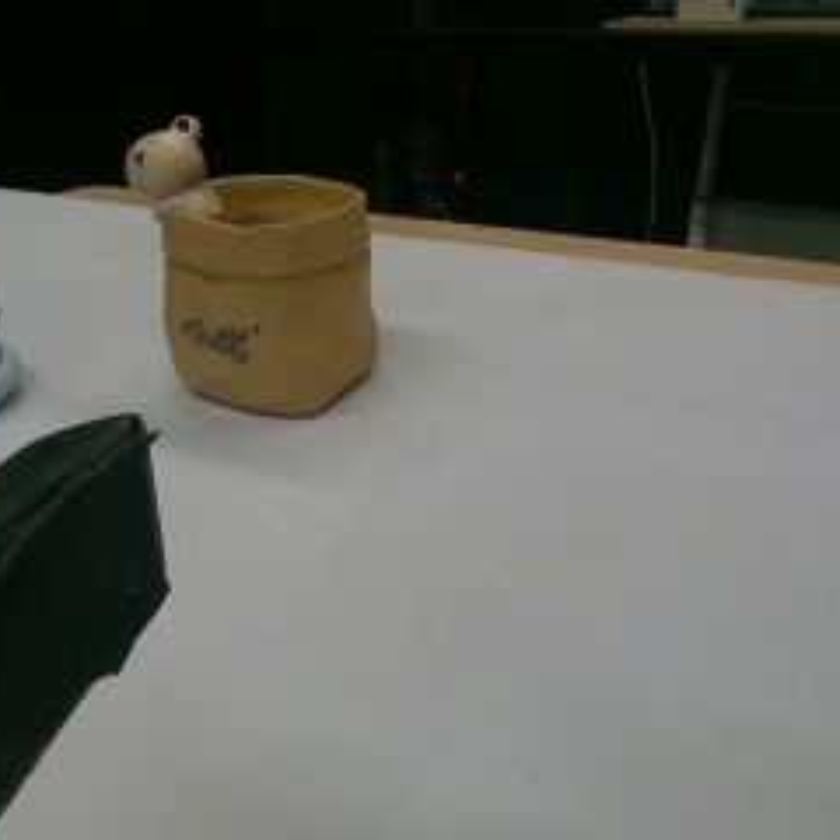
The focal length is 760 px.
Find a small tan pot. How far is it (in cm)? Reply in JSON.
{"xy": [271, 320], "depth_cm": 27.5}
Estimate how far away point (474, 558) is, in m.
0.226
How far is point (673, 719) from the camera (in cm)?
17.6
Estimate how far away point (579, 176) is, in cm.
166.0
